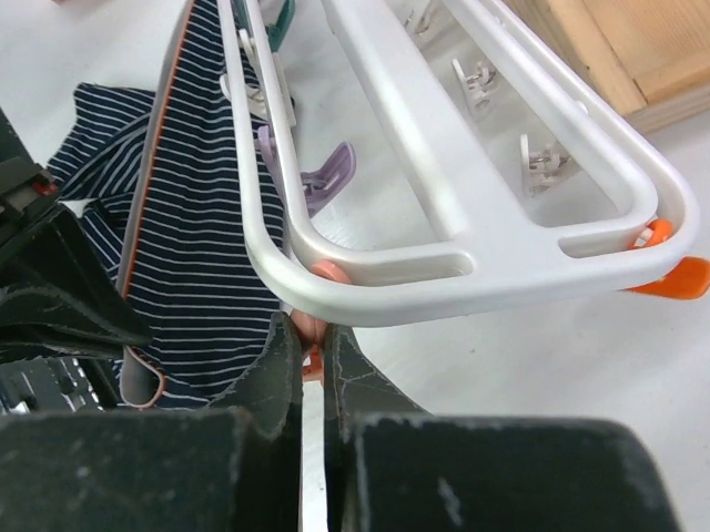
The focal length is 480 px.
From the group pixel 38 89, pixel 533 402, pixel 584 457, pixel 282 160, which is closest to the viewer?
pixel 584 457

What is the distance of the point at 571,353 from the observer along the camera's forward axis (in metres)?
0.271

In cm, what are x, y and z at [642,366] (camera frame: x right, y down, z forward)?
(15.2, 5.3, 26.4)

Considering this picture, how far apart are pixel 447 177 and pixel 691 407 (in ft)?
0.680

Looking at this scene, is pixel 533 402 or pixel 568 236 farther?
pixel 533 402

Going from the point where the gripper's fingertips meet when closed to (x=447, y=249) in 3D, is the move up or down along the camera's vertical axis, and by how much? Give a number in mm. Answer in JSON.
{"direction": "up", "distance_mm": 22}

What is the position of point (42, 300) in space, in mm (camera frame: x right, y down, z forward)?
(-112, 13, 163)

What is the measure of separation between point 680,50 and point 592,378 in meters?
0.197

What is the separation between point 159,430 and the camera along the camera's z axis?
3.3 cm

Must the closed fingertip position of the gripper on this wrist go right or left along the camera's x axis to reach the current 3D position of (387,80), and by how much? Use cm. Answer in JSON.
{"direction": "right", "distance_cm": 2.4}

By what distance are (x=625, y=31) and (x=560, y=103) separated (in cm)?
15.8

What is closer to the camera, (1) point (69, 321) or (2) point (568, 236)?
(2) point (568, 236)

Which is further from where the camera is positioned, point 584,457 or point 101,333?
point 101,333

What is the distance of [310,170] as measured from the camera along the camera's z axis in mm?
316

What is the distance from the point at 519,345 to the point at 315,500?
20.8cm

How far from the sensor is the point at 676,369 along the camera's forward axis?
26.2cm

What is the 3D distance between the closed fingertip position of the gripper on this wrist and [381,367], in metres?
0.144

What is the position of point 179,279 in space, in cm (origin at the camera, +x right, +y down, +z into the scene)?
(-10.5, 0.8, 27.9)

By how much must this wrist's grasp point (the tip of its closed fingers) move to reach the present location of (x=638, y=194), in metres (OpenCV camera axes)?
(0.098, -0.039, 0.001)

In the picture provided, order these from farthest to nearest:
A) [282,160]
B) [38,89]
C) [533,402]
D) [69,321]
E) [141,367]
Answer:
[38,89]
[533,402]
[141,367]
[69,321]
[282,160]

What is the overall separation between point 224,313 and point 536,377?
7.13 inches

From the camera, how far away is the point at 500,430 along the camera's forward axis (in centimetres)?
3.4

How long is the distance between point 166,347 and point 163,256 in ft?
0.179

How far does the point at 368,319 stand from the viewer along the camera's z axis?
0.390 ft

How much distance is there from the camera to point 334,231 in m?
0.305

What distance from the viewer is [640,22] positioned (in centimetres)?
29.8

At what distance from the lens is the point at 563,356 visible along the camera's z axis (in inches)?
10.67
